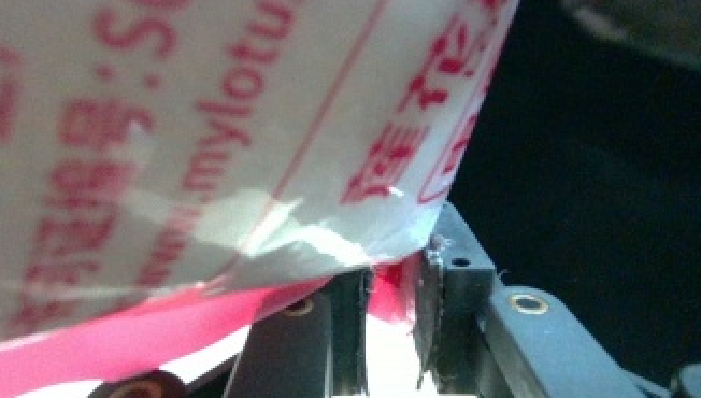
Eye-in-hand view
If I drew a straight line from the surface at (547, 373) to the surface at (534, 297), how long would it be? Around 1.9 centimetres.
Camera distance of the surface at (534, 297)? Around 7.7 centimetres.
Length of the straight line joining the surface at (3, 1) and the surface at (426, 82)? Around 5.0 centimetres.
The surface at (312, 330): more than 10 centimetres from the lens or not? No.
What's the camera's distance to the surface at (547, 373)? Around 6.0 centimetres.
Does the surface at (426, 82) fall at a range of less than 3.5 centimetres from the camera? No.
